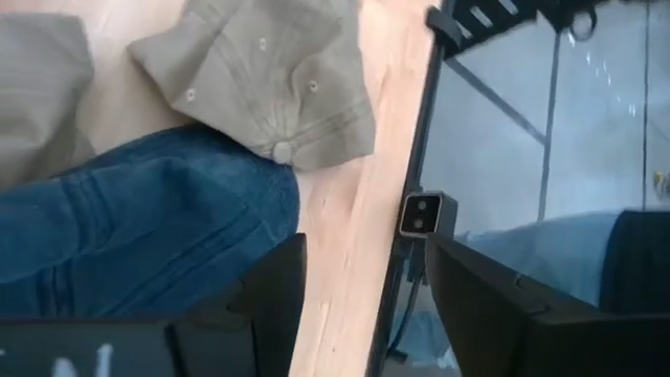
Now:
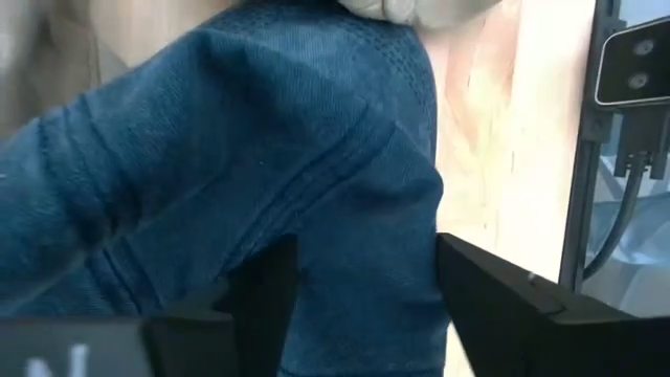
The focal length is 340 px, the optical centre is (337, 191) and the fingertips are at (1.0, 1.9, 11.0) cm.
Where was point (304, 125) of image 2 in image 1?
[208, 212]
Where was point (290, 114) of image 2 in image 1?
[202, 205]
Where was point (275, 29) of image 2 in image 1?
[203, 153]
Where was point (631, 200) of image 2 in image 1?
[413, 299]
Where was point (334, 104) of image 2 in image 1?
[228, 204]
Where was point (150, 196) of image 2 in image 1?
[115, 234]
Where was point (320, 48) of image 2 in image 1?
[228, 171]
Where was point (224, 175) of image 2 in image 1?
[153, 232]
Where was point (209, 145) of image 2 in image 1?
[155, 212]
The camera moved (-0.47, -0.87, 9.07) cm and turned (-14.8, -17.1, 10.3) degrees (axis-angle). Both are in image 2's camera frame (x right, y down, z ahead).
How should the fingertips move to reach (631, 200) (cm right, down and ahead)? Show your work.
Same point in image 1: (413, 299)
Lens distortion: small
With the camera's turn undone = (413, 299) rotated by (14.8, 17.1, -10.3) degrees = (537, 189)
Disparity in x = 537 - 631 = -94 px
Pixels from centre = 537 - 337 = 200 px
Depth = (focal length * move right - pixels from centre * move ahead) / disparity = (340 * (-0.47) - 200 * 9.07) / (-94) = (-159.8 - 1814) / (-94) = -1973.8 / (-94) = 21.0 cm
Right of the camera ~ 18.4 cm
Down from the camera ~ 0.5 cm
Offset = (right, down, depth) - fingertips = (18.4, 0.5, 21.0) - (1.0, 1.9, 11.0) = (17.4, -1.4, 10.0) cm
Between the fingers? no
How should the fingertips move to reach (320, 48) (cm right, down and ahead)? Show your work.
Same point in image 1: (228, 171)
Lens distortion: small
With the camera's turn undone = (228, 171) rotated by (14.8, 17.1, -10.3) degrees = (321, 94)
Disparity in y = 94 - 48 = 46 px
Pixels from centre = 94 - 191 = -97 px
Depth = (focal length * move down - pixels from centre * move ahead) / disparity = (340 * (-0.87) - (-97) * 9.07) / 46 = (-295.8 - (-879.79)) / 46 = 583.99 / 46 = 12.7 cm
Right of the camera = (x - centre x) * depth / focal length = (320 - 337) * 12.7 / 340 = -0.6 cm
Down from the camera = (y - centre y) * depth / focal length = (48 - 191) * 12.7 / 340 = -5.3 cm
Offset = (right, down, depth) - fingertips = (-0.6, -5.3, 12.7) - (1.0, 1.9, 11.0) = (-1.6, -7.2, 1.7) cm
Between the fingers? no
